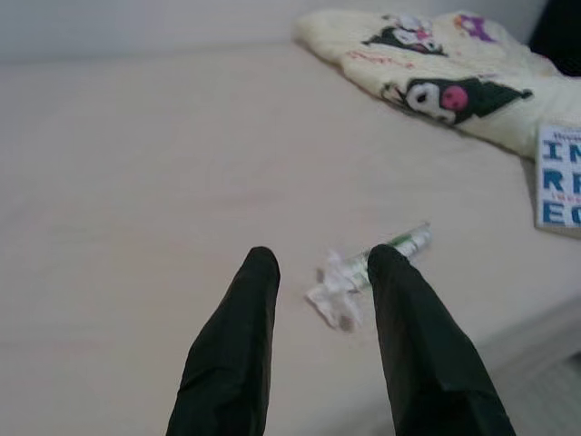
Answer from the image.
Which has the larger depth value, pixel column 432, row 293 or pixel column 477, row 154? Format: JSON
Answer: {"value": "pixel column 477, row 154"}
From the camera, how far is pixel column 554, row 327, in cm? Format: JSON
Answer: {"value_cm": 42.5}
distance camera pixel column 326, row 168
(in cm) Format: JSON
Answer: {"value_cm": 57.2}
